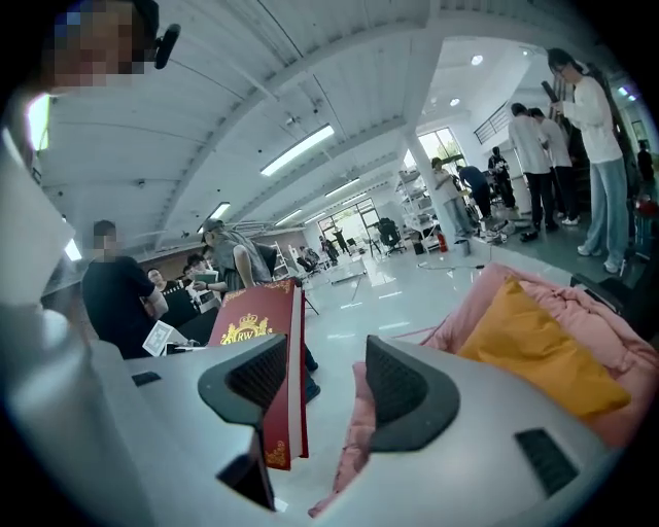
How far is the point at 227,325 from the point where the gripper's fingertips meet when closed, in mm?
226

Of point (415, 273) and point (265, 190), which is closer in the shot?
point (415, 273)

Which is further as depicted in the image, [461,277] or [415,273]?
[415,273]

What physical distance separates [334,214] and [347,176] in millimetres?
1254

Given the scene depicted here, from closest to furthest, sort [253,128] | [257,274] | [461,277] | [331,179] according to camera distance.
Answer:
[257,274]
[253,128]
[461,277]
[331,179]

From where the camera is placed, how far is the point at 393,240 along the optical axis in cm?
429.0

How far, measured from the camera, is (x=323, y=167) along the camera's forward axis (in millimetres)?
3368

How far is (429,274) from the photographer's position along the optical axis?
2.334m

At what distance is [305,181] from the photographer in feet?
12.365

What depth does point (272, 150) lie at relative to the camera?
2111 millimetres

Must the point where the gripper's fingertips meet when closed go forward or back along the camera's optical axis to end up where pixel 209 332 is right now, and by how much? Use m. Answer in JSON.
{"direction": "forward", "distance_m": 0.983}

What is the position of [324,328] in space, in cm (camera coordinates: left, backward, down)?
(7.0, -215.1, 99.3)

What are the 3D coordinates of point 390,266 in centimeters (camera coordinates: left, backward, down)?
(-147.4, -360.0, 12.9)

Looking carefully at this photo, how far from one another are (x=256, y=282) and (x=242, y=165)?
222.9 cm

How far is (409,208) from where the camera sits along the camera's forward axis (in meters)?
3.489

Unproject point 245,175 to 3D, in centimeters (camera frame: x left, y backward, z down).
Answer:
(154.0, -243.6, -156.4)

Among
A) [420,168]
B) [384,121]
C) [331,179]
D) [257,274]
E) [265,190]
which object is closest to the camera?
[257,274]

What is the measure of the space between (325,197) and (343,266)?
90.46 inches

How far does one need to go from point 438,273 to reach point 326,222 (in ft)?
11.456

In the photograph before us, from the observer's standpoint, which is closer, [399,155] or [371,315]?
[371,315]

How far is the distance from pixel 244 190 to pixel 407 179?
3.582 metres

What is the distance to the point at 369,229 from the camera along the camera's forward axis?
185.19 inches

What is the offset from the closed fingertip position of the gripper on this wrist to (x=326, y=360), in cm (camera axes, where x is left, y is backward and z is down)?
(2.2, -137.9, 101.3)

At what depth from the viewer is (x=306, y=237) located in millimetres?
5097

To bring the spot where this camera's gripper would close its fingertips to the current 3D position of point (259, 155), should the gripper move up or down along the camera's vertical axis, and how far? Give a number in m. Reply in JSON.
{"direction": "up", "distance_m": 1.738}

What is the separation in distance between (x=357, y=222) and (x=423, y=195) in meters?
2.090

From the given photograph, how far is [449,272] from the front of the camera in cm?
205.6
